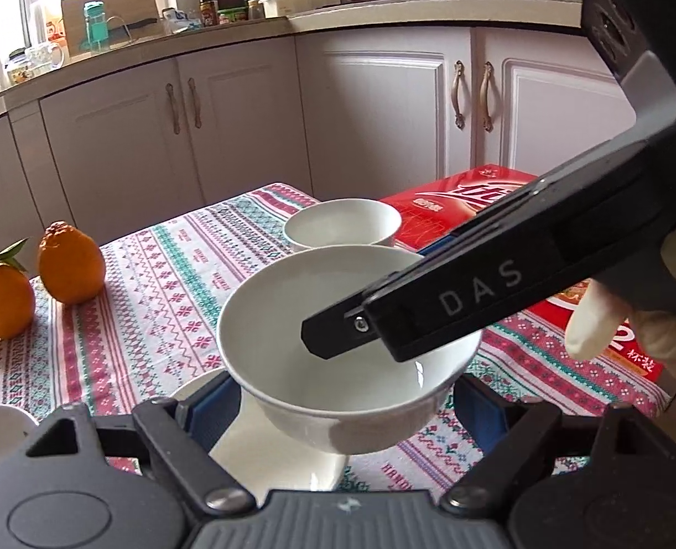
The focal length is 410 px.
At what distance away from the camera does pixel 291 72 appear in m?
1.14

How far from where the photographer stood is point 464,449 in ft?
0.75

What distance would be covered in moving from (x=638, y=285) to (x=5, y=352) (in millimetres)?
515

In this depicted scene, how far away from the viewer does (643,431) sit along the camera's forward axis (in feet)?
0.23

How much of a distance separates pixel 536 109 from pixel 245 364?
28.38 inches

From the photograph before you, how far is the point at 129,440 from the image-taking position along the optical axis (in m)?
0.09

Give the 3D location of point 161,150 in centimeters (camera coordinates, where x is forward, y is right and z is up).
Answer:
(100.7, -47.6, 33.4)

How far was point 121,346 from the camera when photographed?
1.105ft

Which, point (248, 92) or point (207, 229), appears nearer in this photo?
point (207, 229)

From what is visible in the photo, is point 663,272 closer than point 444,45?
Yes

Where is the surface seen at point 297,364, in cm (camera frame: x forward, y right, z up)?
(18.0, -1.8, -4.0)

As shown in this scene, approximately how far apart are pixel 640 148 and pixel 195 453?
0.12 metres

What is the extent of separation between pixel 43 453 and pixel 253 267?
14.52 inches

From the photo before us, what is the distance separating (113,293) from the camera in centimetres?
41.1

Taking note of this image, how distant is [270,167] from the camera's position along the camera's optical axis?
124.4 cm

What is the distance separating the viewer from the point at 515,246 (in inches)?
3.28

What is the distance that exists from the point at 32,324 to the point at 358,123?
3.010ft

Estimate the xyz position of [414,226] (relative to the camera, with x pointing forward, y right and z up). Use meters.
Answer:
(0.494, 0.093, 0.058)

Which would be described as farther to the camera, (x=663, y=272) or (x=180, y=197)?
(x=180, y=197)

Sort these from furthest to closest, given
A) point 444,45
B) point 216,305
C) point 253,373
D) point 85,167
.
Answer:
point 85,167
point 444,45
point 216,305
point 253,373

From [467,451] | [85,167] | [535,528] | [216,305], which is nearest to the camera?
[535,528]

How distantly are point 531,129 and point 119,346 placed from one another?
0.74m

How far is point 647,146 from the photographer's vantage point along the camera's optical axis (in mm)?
71
